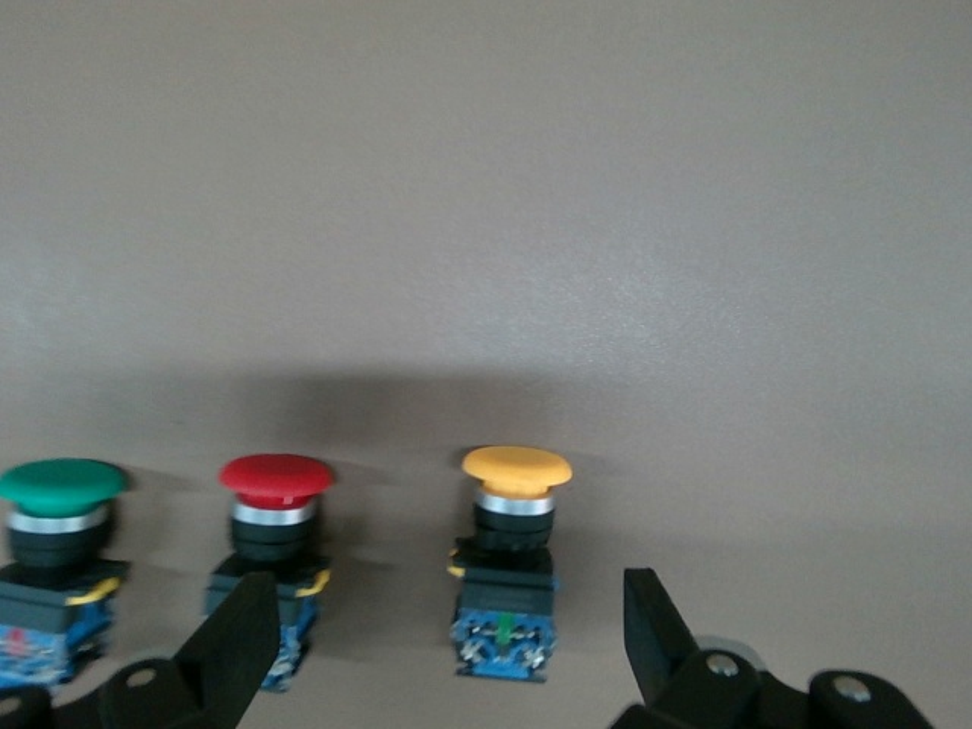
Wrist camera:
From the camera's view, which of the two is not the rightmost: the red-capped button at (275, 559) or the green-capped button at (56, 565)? The green-capped button.
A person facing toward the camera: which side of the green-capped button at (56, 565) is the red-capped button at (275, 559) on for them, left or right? Left.
